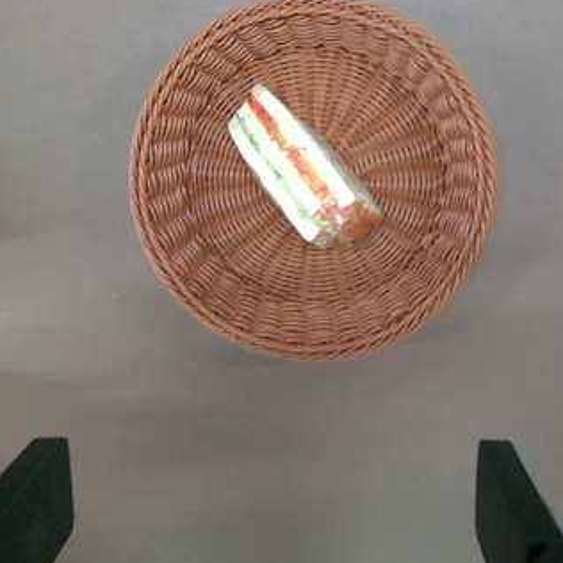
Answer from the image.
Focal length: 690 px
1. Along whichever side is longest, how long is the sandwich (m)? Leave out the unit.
0.14
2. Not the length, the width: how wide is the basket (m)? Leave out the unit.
0.29
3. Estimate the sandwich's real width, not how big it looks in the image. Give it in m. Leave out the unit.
0.05
